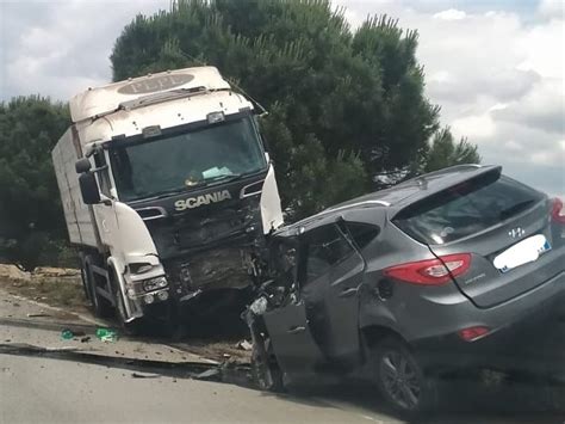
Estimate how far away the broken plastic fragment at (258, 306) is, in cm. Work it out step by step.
Edges: (266, 299), (252, 313)
Real size ≈ 20.0 cm
Size in pixels = sqrt((266 - 252)^2 + (313 - 299)^2) = 20 px
Focal length ≈ 850 px
Distance from the camera = focal length * real size / size in pixels = 850 * 20.0 / 20 = 850.0 cm
